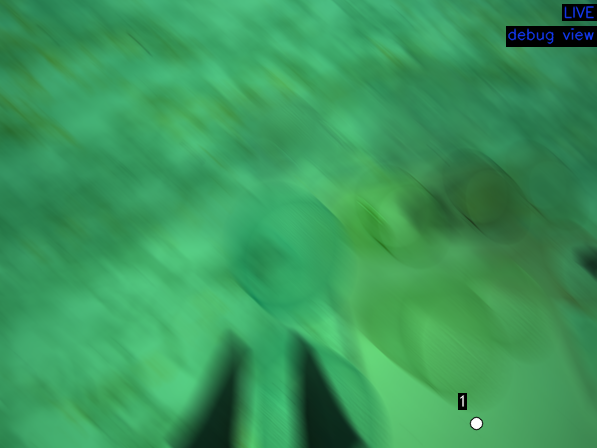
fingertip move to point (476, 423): right 0.225m, down 0.229m, forward 0.080m
